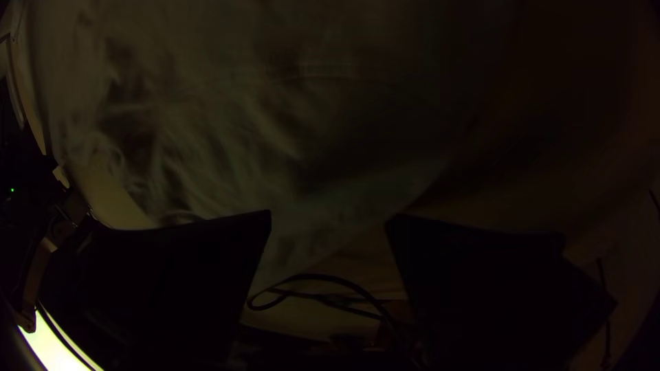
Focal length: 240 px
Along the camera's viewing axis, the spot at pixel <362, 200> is 0.109 m out.
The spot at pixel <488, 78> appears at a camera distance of 0.064 m.
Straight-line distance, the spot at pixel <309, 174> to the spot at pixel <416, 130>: 0.051 m.
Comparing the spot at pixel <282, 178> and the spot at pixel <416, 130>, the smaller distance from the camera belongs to the spot at pixel <416, 130>.
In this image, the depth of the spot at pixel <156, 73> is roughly 0.084 m.
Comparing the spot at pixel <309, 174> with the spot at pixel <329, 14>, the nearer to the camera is the spot at pixel <329, 14>.
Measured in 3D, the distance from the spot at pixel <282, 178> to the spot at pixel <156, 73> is 0.082 m.
